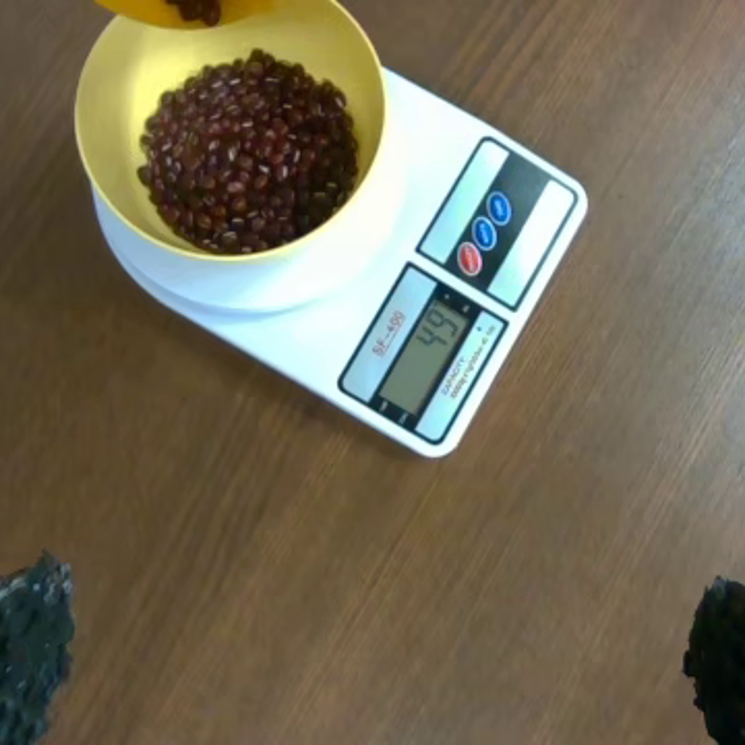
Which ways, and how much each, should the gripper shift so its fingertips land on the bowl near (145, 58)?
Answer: left by 0.103 meters, up by 0.068 meters, forward by 0.237 meters
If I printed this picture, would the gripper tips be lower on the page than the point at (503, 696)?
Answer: no
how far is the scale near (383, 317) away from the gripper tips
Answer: 0.223 meters
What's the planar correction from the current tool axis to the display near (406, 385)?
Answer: right by 0.007 meters, down by 0.069 meters
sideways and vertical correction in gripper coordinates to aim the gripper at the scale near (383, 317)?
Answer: left by 0.004 meters, down by 0.041 meters
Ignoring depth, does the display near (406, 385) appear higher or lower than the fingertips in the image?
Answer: higher
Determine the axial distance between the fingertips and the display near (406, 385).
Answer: 0.205 meters
